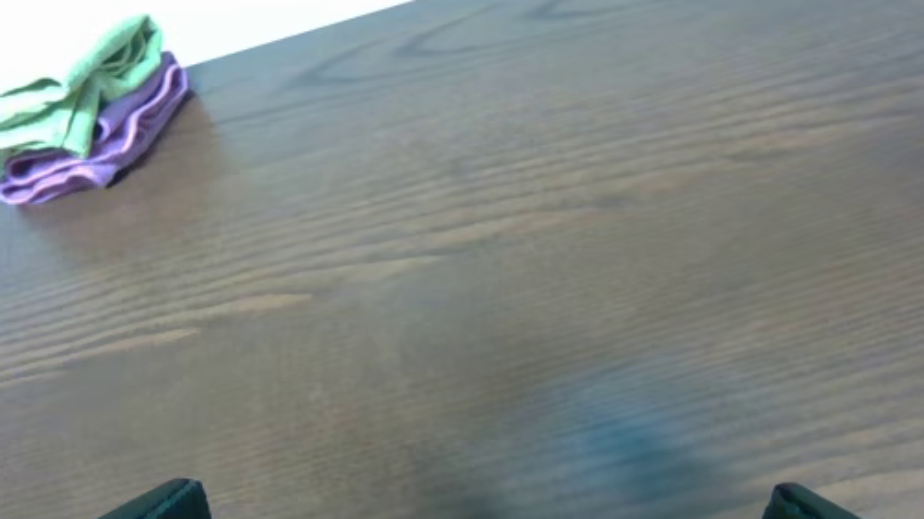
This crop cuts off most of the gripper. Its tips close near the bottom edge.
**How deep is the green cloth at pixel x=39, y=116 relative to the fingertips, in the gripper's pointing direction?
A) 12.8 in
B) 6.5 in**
A) 12.8 in

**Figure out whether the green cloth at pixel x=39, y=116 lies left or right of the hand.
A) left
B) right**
A) left

